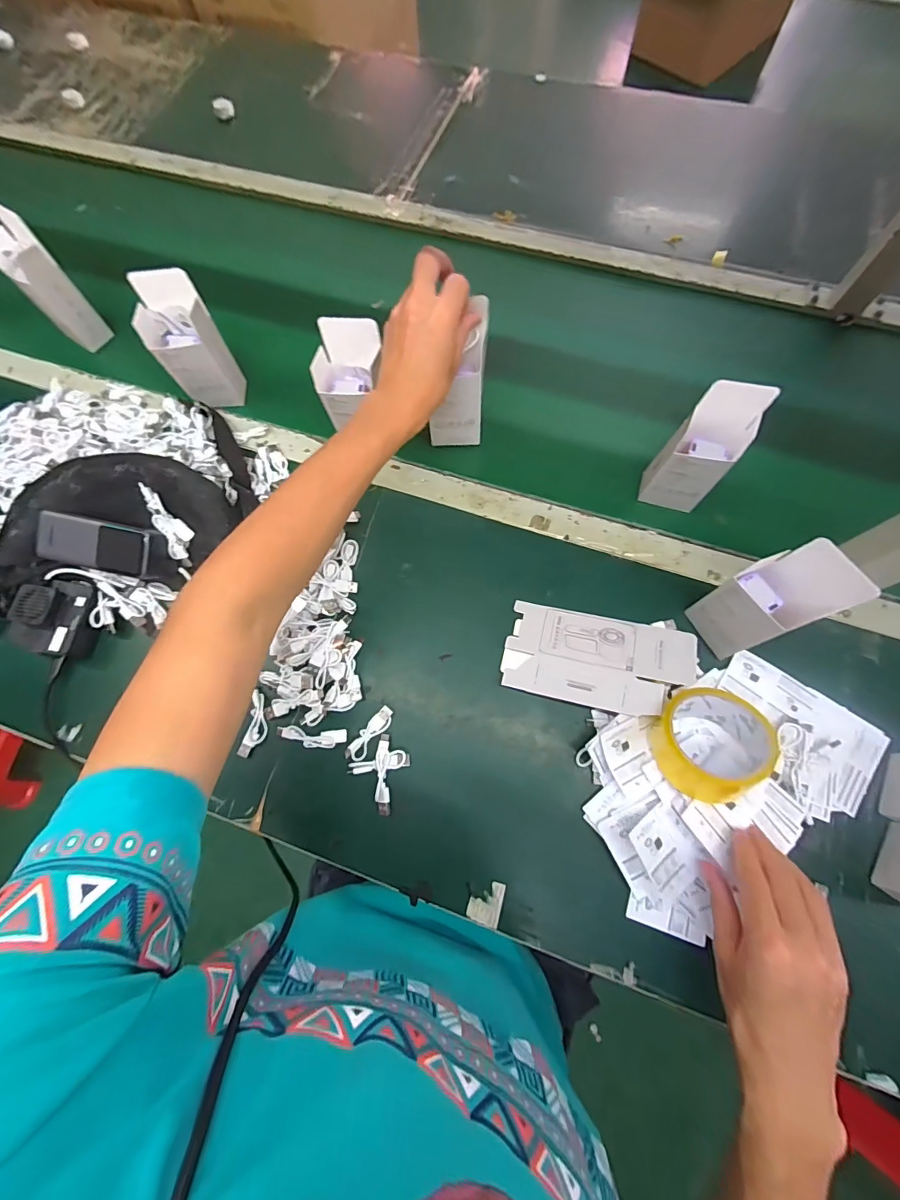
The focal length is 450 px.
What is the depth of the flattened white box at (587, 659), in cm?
47.7
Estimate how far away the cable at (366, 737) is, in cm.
47.4
